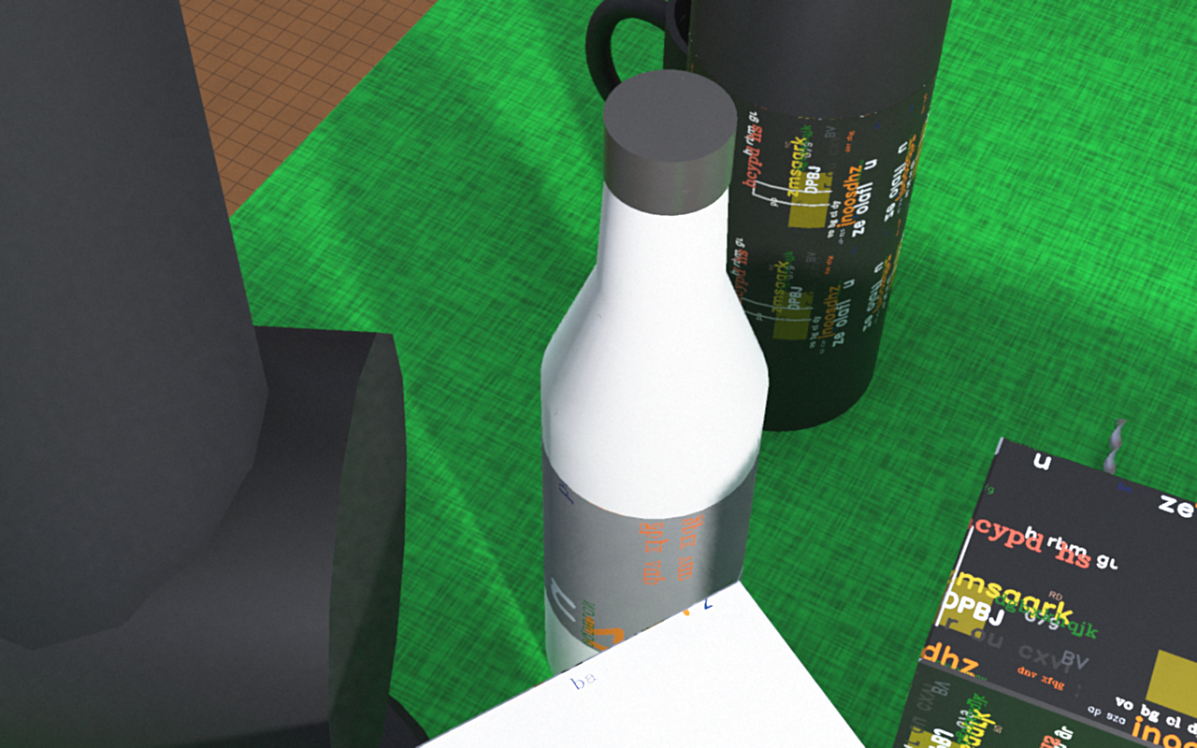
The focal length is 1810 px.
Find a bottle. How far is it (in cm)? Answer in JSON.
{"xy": [651, 382], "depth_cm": 44.6}
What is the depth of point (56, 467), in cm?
29.3
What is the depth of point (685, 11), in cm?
65.8
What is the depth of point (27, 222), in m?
0.252
